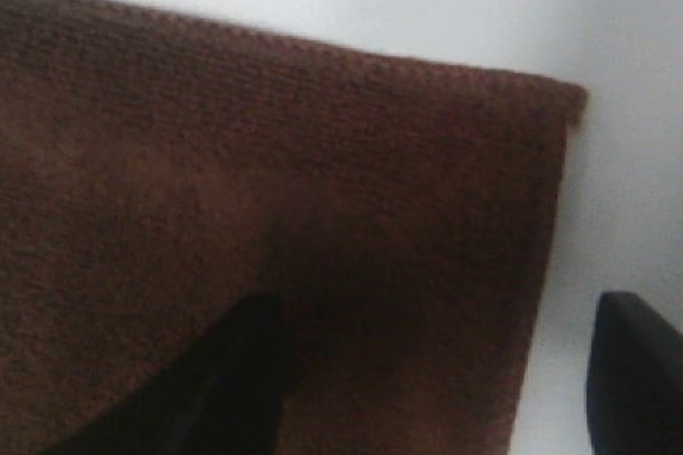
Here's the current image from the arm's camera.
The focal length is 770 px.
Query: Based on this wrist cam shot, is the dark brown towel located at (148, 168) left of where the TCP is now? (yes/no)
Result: Yes
